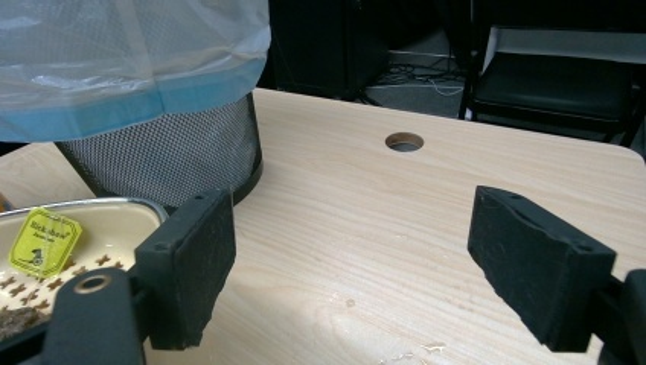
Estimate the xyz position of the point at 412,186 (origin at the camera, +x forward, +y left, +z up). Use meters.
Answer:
(0.366, -0.099, -0.005)

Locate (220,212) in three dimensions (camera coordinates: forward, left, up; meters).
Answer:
(0.087, 0.027, -0.008)

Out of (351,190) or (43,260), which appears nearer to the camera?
(43,260)

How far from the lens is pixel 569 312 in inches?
2.61

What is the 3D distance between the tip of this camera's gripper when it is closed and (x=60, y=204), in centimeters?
16.5

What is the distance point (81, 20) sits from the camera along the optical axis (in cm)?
19.9

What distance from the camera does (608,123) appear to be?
2.834ft

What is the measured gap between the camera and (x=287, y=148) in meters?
0.454

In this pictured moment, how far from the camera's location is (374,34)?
1.962 meters

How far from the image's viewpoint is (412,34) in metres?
2.277

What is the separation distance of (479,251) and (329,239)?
0.741 feet

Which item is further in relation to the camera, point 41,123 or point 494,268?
point 41,123

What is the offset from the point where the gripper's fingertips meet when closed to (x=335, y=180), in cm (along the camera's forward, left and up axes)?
(27.4, -0.7, 0.9)

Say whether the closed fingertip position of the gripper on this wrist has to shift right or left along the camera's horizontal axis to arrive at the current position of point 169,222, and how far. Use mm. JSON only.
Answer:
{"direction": "left", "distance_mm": 44}

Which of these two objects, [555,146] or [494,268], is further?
[555,146]

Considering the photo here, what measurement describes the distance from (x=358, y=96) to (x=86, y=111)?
1.835 meters

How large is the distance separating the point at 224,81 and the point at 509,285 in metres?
0.251

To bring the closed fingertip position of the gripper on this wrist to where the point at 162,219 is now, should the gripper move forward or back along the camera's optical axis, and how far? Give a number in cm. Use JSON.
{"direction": "forward", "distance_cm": 4.8}

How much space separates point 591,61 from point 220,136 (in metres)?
1.314

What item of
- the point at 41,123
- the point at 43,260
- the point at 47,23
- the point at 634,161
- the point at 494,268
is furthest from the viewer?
the point at 634,161

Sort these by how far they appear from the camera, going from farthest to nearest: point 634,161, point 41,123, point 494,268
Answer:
point 634,161 → point 41,123 → point 494,268

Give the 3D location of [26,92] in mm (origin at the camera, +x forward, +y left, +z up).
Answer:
(211, 190, 58)

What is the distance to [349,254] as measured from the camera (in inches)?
11.75

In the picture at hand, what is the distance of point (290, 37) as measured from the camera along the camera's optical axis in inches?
66.72

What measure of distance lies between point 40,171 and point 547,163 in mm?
664

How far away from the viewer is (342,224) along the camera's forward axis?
329mm

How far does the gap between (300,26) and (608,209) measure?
161.4cm
